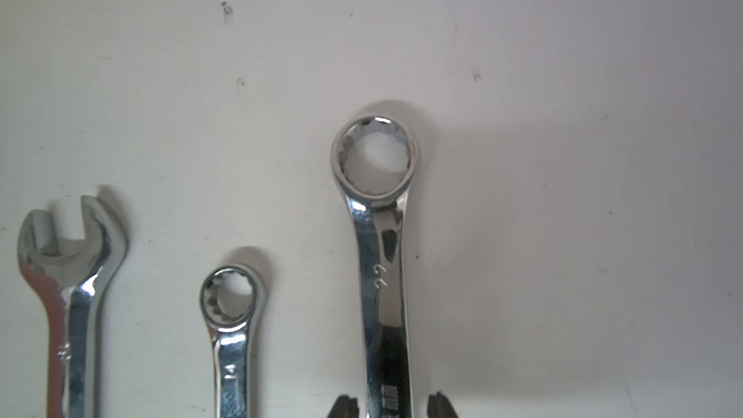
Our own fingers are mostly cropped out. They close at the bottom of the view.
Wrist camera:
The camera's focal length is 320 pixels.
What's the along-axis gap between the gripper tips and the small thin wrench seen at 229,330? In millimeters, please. 28 mm
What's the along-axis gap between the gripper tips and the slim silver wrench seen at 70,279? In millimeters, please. 37 mm
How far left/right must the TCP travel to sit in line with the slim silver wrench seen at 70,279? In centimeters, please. Left by 12.1 cm
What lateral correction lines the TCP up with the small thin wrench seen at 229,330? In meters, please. Left by 0.059 m
